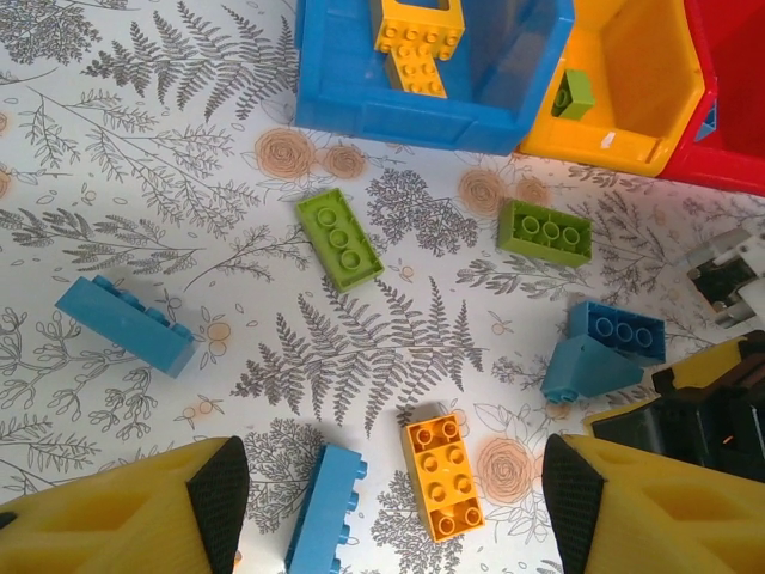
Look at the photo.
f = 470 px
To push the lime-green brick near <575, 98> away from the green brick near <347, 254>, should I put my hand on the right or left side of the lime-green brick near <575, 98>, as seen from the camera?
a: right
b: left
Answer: b: left
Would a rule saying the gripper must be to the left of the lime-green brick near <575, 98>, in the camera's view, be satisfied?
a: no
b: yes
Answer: b: yes
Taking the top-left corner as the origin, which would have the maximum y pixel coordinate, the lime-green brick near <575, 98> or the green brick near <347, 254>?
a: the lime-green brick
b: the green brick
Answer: b: the green brick
